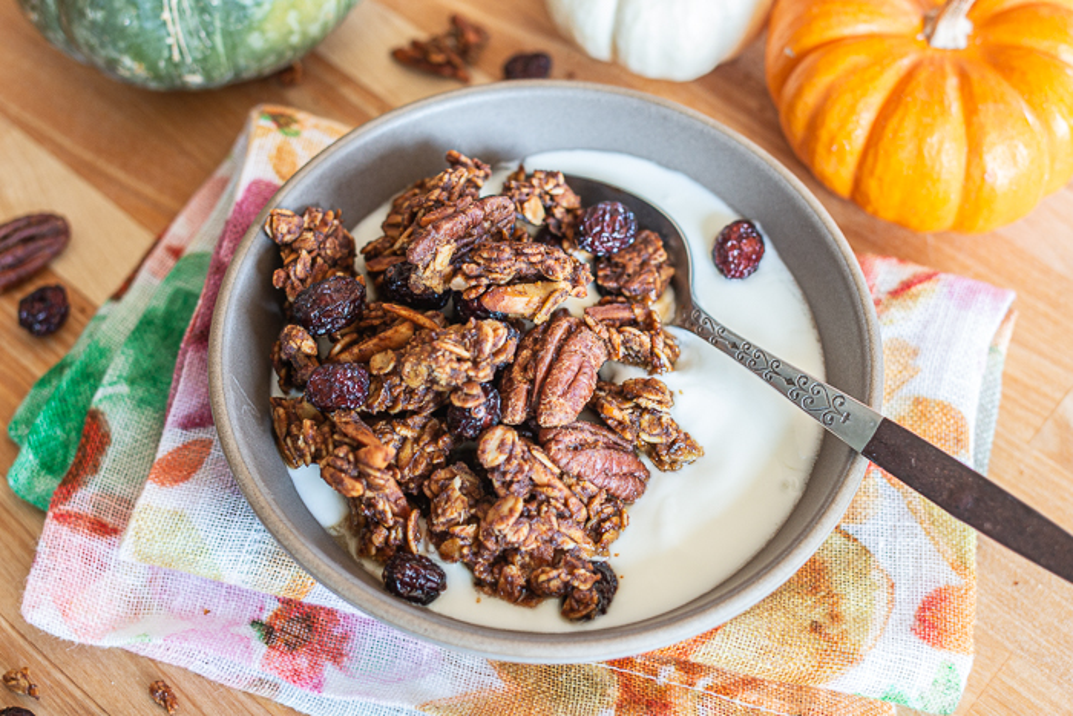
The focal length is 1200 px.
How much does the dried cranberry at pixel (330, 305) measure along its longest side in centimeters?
1.8 cm
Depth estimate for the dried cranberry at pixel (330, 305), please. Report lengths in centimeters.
28.1 cm
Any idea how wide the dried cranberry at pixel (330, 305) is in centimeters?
1.2 cm
